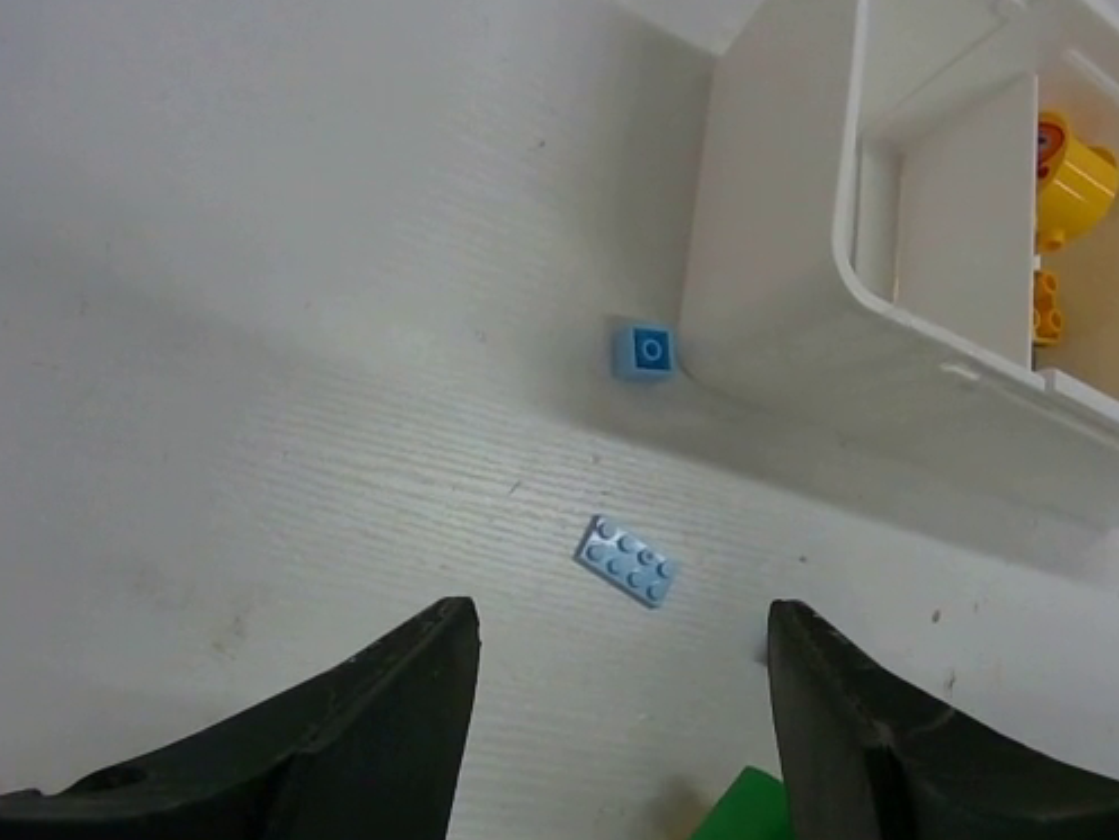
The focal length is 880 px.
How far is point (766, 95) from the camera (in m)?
0.27
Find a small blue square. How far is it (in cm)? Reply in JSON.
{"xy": [647, 347], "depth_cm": 27.6}
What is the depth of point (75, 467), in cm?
20.0
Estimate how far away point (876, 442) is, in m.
0.33
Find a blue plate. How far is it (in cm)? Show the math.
Position in the image: (624, 559)
Endpoints: (583, 534), (670, 590)
Size in the image = sqrt((670 - 583)^2 + (590 - 534)^2) = 103 px
Actual size: about 3.3 cm
Depth = focal length * actual size / size in the image = 880 * 3.3 / 103 = 28.2 cm
